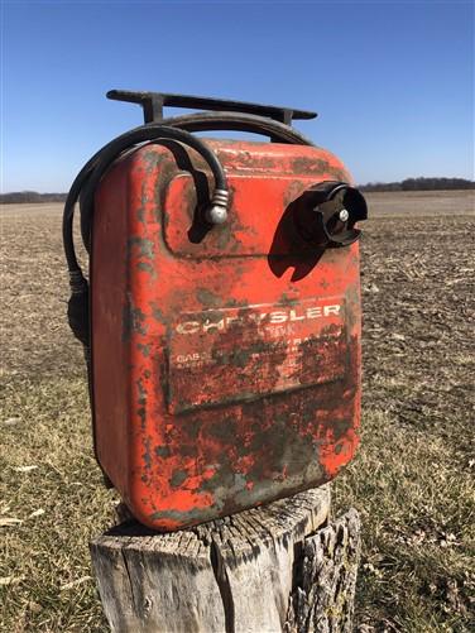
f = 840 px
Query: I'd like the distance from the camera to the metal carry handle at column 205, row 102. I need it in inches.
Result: 41.8 inches.
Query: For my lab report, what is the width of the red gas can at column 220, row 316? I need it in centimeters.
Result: 32.8 centimeters.
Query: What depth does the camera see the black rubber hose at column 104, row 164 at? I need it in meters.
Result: 0.982 meters.
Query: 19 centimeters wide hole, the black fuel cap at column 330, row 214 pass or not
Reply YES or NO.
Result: YES.
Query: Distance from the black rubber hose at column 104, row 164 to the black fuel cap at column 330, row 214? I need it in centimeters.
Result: 27.1 centimeters.
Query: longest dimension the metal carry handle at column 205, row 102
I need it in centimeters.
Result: 25.9 centimeters.
